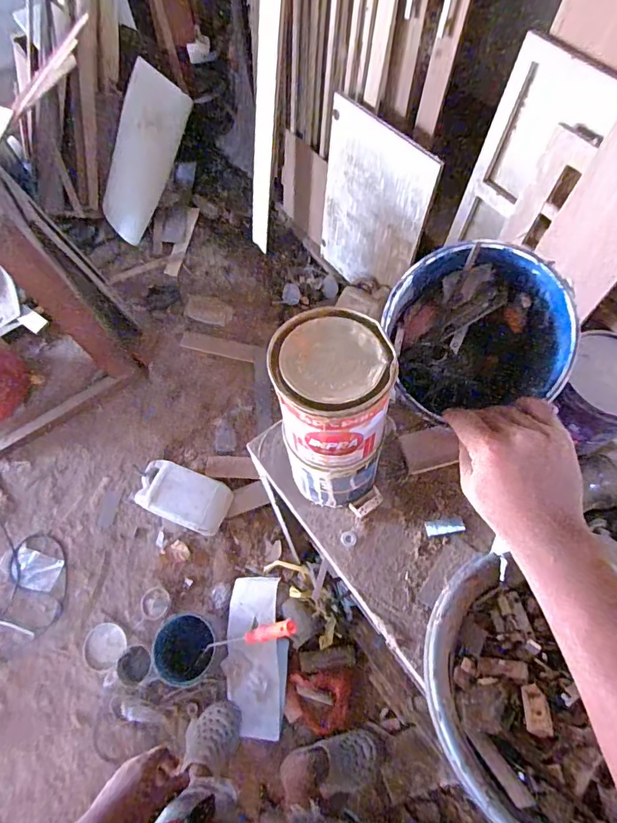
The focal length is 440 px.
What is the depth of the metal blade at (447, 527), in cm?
54.3
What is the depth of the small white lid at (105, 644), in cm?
142.9
